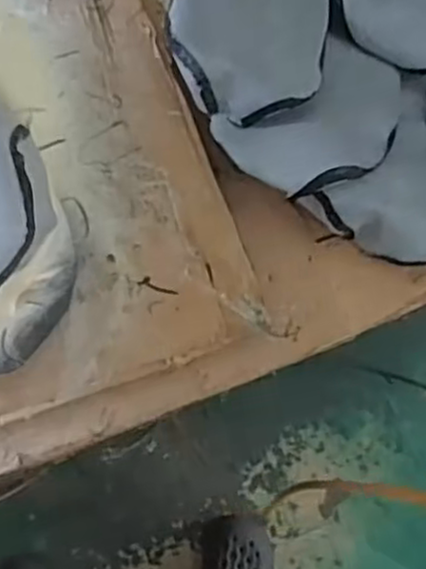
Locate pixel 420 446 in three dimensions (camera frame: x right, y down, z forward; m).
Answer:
(0.398, 0.312, 1.446)

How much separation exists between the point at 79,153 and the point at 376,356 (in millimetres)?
952

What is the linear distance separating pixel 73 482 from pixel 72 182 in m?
0.845

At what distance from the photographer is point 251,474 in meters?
1.400

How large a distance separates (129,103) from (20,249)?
24.5 centimetres

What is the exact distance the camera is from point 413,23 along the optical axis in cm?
74.5

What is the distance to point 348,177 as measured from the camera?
0.640m

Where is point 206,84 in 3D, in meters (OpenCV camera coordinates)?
(-0.006, -0.180, 0.657)

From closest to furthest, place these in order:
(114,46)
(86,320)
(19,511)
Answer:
1. (86,320)
2. (114,46)
3. (19,511)

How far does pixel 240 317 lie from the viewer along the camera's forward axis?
650 millimetres

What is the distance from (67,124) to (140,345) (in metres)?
0.221

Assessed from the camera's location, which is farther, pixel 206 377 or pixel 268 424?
pixel 268 424

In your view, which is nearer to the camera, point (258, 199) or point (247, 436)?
point (258, 199)

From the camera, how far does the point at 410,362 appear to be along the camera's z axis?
1.482 metres

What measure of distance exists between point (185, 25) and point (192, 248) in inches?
7.97

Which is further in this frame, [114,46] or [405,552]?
[405,552]

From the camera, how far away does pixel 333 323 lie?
0.696 meters

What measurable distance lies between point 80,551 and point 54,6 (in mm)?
1001

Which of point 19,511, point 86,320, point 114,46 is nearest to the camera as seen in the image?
point 86,320

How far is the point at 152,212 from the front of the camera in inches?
26.35

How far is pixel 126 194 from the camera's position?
0.671m

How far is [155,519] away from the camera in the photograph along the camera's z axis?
1.371m

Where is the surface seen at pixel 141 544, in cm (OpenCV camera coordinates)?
(-13.4, 48.4, 135.8)
